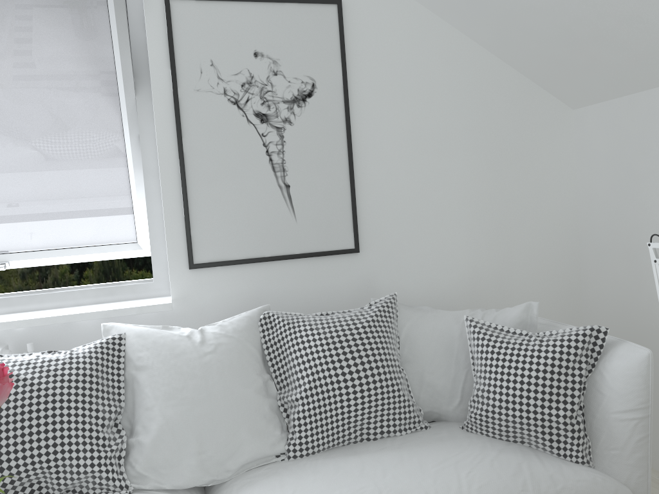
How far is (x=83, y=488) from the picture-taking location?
65.9 inches

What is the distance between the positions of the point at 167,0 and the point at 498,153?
1.57m

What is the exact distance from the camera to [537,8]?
218cm

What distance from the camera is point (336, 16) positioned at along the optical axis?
2399mm

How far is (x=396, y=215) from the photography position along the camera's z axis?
2.53 m

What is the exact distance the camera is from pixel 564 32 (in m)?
2.24

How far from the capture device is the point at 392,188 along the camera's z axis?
2515 millimetres

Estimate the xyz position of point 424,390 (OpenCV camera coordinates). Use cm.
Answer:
(34, 51, 203)

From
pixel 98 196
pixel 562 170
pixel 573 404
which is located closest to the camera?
pixel 573 404

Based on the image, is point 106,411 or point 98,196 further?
point 98,196

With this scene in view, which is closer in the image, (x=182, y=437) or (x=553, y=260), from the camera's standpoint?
(x=182, y=437)

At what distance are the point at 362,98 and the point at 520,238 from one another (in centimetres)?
100

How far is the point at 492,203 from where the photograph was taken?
266 cm

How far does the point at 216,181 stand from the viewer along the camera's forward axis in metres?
2.29

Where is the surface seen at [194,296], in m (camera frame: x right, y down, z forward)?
(-0.54, 0.20, 2.29)

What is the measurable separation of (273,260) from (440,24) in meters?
1.29

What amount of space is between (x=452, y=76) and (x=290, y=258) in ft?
3.61

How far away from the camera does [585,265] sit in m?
2.78

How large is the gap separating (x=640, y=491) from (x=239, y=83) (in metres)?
1.97

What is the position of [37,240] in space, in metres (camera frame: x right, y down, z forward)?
(-1.32, -0.03, 2.57)

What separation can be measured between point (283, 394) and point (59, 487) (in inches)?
28.0

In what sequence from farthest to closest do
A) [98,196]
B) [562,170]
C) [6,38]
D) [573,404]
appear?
[562,170]
[98,196]
[6,38]
[573,404]

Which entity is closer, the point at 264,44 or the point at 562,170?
the point at 264,44
